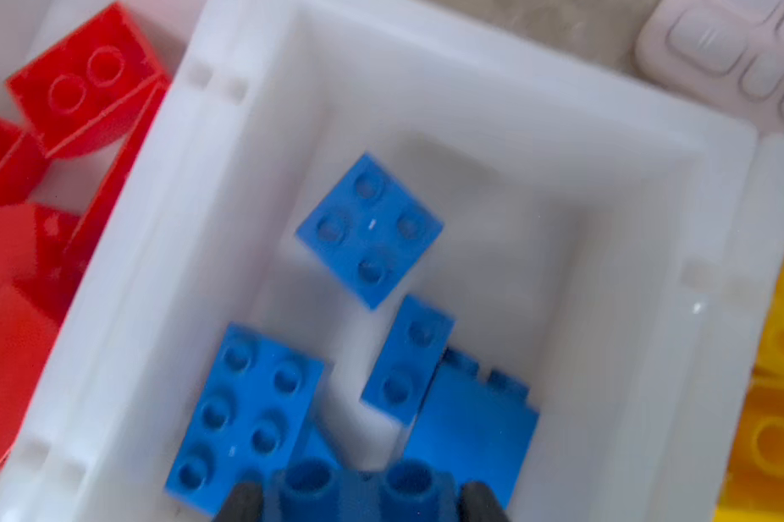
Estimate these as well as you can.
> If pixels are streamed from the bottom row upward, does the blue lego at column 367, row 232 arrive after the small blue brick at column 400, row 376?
yes
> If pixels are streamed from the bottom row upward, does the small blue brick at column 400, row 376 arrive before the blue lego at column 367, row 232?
yes
